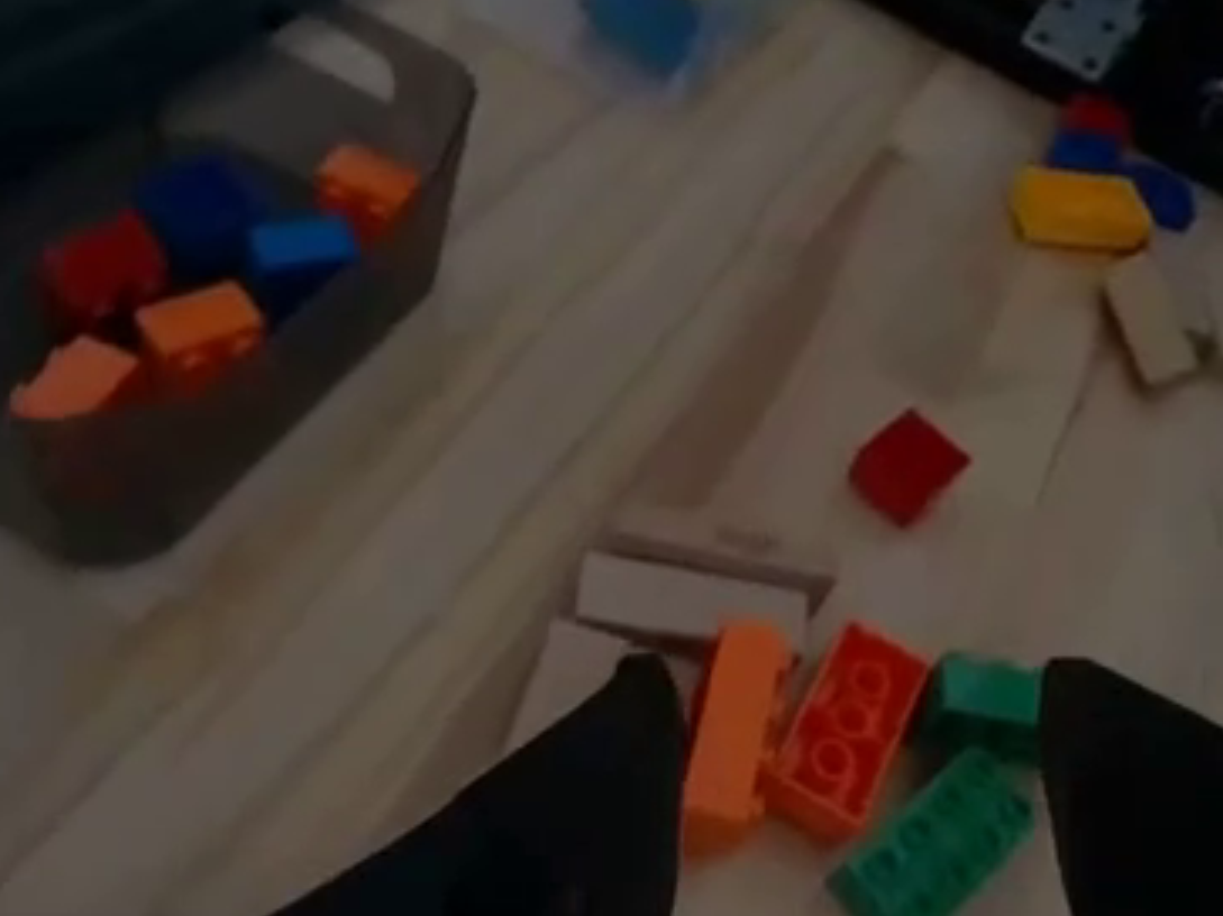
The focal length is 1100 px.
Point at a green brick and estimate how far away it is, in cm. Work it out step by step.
Pixel: (924, 860)
Endpoints: (900, 812), (972, 892)
Apparent span = sqrt((972 - 900)**2 + (892 - 812)**2) = 108 px
Physical span ~ 3.1 cm
Distance = focal length * physical span / apparent span = 1100 * 3.1 / 108 = 31.6 cm
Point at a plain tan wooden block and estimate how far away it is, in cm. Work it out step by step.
Pixel: (648, 601)
Endpoints: (576, 586), (801, 629)
Apparent span = sqrt((801 - 576)**2 + (629 - 586)**2) = 229 px
Physical span ~ 7.4 cm
Distance = focal length * physical span / apparent span = 1100 * 7.4 / 229 = 35.5 cm
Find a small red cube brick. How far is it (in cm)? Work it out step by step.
Pixel: (911, 463)
Endpoints: (870, 503), (936, 431)
Apparent span = sqrt((936 - 870)**2 + (503 - 431)**2) = 98 px
Physical span ~ 3.7 cm
Distance = focal length * physical span / apparent span = 1100 * 3.7 / 98 = 41.5 cm
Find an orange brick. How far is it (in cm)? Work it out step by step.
Pixel: (746, 675)
Endpoints: (707, 854), (755, 619)
Apparent span = sqrt((755 - 707)**2 + (854 - 619)**2) = 240 px
Physical span ~ 7.1 cm
Distance = focal length * physical span / apparent span = 1100 * 7.1 / 240 = 32.5 cm
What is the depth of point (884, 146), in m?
0.555
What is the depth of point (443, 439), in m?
0.382
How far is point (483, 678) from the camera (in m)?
0.337
